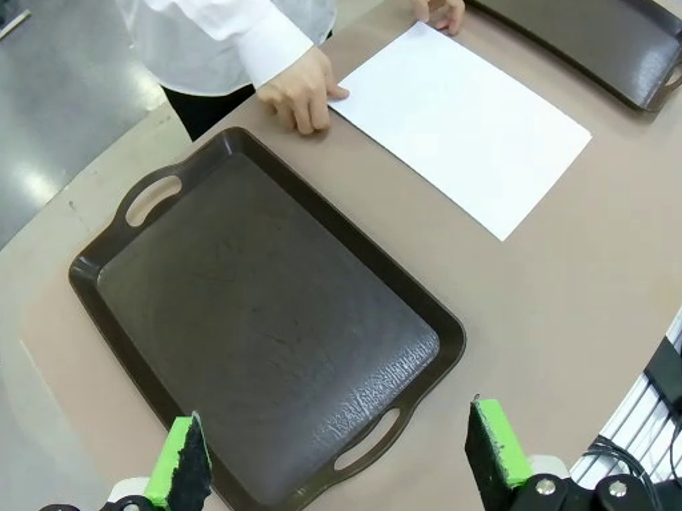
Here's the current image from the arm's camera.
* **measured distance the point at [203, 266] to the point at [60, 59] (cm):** 221.3
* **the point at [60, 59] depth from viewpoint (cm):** 203.4
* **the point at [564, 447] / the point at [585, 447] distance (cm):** 2.5
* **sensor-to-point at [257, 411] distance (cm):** 47.1
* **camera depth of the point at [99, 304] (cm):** 52.2
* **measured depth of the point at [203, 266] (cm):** 53.7
